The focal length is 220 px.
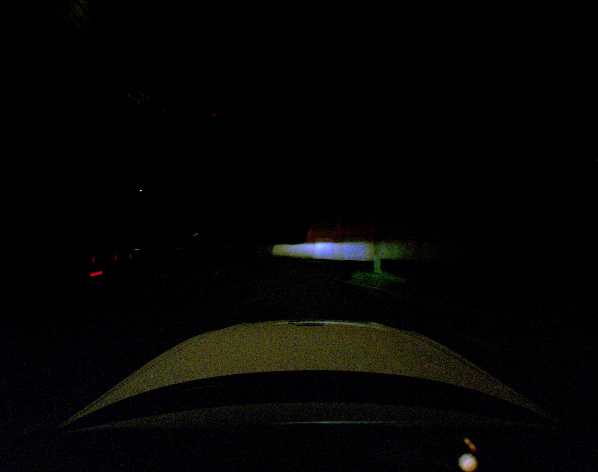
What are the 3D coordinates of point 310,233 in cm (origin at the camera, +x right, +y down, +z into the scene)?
(69, -10, 2170)

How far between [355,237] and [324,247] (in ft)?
11.2

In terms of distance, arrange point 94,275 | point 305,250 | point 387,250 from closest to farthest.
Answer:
1. point 94,275
2. point 387,250
3. point 305,250

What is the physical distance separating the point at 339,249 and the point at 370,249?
9.49ft

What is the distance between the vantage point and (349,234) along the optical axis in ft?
61.0

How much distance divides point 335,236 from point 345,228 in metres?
1.24

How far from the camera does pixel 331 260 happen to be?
66.5 feet

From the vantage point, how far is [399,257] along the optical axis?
1561cm

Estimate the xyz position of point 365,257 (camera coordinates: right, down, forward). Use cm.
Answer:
(502, 178, 1801)

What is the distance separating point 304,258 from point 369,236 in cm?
717

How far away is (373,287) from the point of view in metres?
6.97

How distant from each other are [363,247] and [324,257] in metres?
4.11

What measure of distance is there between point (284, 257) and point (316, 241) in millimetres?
4689

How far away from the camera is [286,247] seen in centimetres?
2400

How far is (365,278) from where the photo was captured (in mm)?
7898

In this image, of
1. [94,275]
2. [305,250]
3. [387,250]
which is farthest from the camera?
[305,250]

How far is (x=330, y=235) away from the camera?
19.9m

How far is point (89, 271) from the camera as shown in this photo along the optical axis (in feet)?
13.3

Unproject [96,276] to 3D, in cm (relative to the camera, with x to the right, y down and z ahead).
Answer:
(-381, 77, 412)

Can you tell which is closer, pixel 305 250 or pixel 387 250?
pixel 387 250

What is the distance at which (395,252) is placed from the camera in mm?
16022
